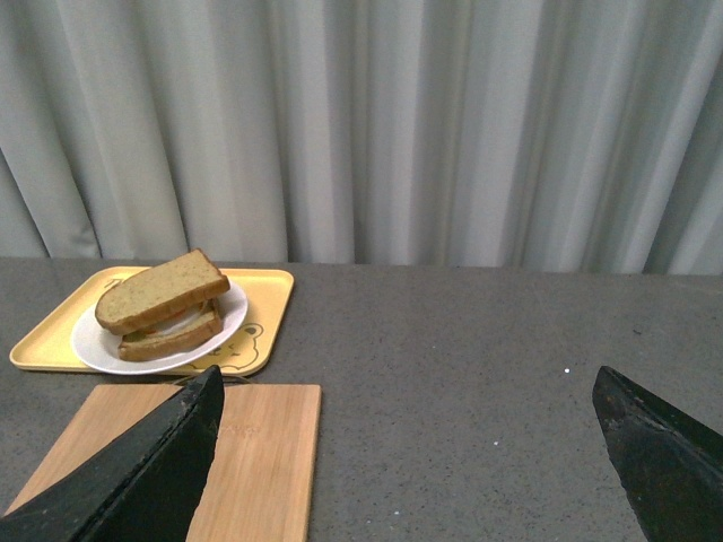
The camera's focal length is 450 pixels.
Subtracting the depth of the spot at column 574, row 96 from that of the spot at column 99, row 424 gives -19.7 cm.
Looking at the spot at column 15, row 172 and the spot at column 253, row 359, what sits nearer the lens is the spot at column 253, row 359.
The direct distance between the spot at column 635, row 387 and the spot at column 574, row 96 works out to 65.0 cm.
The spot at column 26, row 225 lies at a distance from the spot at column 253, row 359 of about 49.1 cm.
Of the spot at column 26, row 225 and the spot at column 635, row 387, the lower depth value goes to the spot at column 635, row 387.
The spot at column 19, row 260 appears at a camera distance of 74.7 cm.
